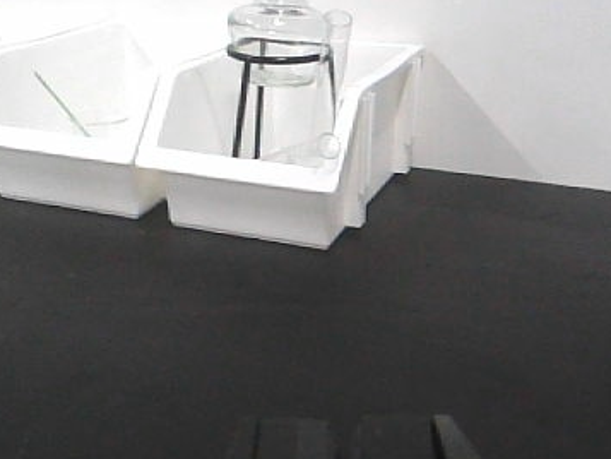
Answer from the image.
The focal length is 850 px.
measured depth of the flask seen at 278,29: 62.2cm
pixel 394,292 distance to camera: 55.6cm
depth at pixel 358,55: 75.2cm
